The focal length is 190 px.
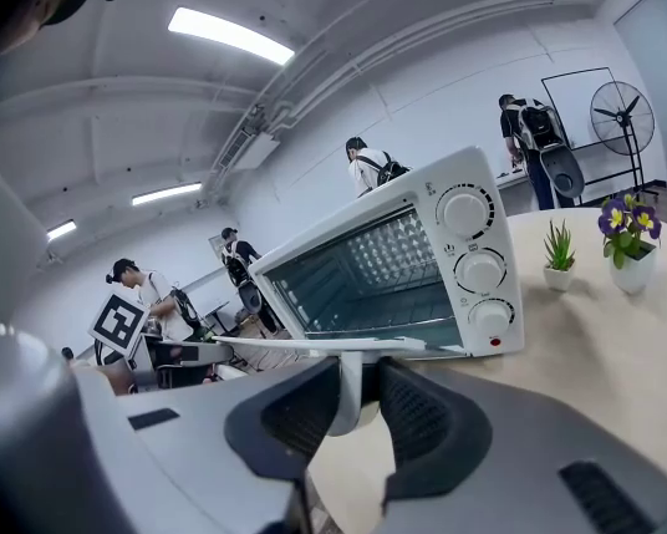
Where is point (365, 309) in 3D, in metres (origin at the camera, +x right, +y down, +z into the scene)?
(0.083, 0.114, 0.489)

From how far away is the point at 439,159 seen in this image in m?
0.136

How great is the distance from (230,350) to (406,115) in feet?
9.739

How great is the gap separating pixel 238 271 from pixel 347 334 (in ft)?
8.257

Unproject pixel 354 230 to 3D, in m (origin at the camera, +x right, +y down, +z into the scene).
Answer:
(0.026, -0.047, 0.240)

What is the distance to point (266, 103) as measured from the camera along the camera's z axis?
7.329ft

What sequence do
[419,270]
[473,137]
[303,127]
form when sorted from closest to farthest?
1. [419,270]
2. [473,137]
3. [303,127]

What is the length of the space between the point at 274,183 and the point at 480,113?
362.4 cm

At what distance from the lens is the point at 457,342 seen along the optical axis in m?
0.223

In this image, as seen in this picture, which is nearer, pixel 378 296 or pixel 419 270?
pixel 419 270

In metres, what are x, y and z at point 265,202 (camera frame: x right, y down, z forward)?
(-1.478, -1.379, 3.880)

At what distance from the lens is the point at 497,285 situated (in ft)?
0.473

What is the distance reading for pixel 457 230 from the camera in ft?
0.470

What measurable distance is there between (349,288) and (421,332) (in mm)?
301

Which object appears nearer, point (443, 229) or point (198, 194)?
point (443, 229)

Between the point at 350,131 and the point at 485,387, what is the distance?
3.198 m

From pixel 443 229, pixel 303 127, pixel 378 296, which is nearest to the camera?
pixel 443 229

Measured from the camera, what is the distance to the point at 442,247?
168mm

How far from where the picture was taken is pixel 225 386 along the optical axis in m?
0.068

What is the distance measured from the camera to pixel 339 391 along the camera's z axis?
0.320 feet

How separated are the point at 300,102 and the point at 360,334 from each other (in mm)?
3109

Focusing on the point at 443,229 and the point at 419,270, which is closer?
the point at 443,229

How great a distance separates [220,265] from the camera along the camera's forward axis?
4.172 m
